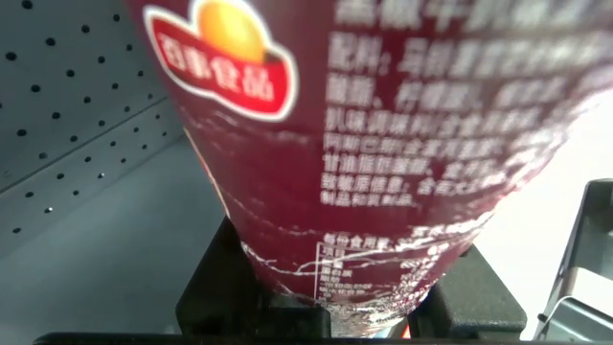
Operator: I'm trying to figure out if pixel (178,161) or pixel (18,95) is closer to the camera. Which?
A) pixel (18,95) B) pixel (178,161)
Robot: A)
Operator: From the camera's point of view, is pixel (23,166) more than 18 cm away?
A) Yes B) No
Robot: A)
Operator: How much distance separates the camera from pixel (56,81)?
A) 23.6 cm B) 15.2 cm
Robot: A)
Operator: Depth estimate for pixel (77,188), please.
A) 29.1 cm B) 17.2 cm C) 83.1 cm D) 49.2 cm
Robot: A)
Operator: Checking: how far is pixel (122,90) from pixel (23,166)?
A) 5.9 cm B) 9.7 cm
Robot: B)
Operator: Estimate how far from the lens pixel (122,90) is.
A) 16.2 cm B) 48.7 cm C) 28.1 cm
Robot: C)
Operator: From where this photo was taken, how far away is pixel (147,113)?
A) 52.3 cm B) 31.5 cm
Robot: B)
